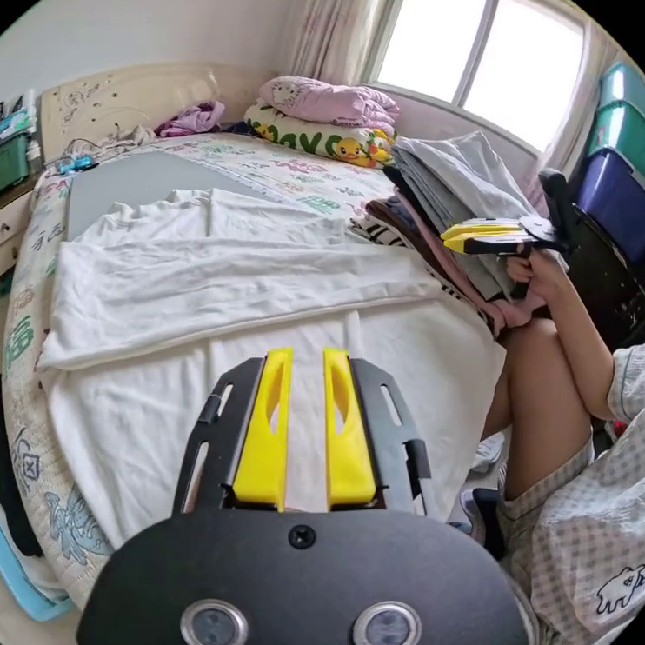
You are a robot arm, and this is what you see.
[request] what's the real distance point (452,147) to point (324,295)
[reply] 0.503 metres.
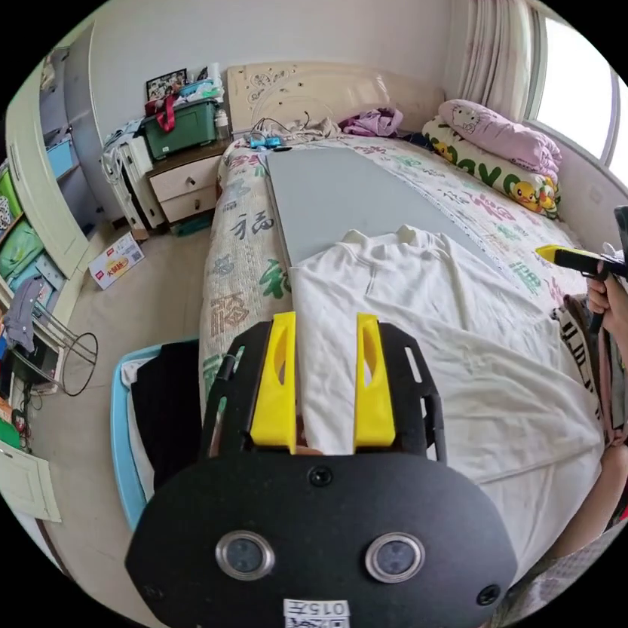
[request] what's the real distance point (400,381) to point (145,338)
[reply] 1.179 metres.
